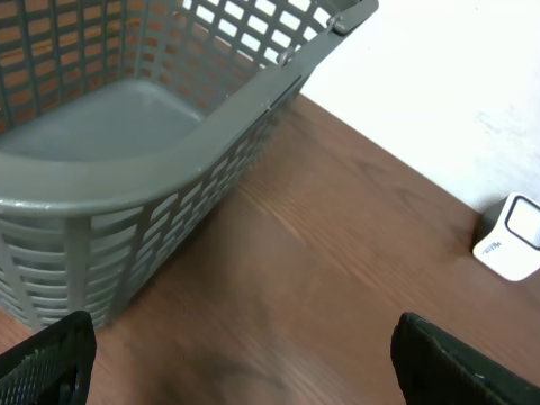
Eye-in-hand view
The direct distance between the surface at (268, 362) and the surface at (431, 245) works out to thirty-six centimetres.
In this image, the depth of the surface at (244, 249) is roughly forty-six centimetres.
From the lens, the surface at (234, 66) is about forty-seven centimetres away.
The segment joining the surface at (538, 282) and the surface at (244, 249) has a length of fifty-three centimetres.
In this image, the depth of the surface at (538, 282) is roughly sixty-five centimetres.
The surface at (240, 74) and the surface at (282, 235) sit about twenty-two centimetres from each other.
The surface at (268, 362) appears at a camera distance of thirty-eight centimetres.
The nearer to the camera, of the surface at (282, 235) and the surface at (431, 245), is the surface at (282, 235).
